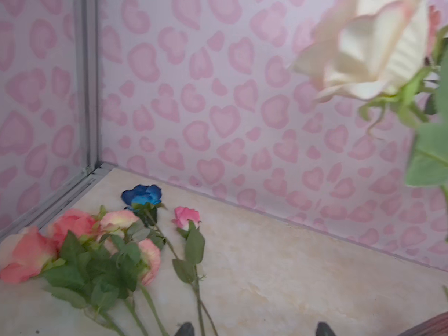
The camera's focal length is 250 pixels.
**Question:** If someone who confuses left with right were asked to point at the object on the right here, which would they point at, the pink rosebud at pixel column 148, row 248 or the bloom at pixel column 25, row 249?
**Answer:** The bloom

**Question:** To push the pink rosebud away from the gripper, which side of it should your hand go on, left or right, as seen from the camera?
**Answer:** Right

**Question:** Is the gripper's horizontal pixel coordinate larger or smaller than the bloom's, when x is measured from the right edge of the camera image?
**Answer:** Smaller

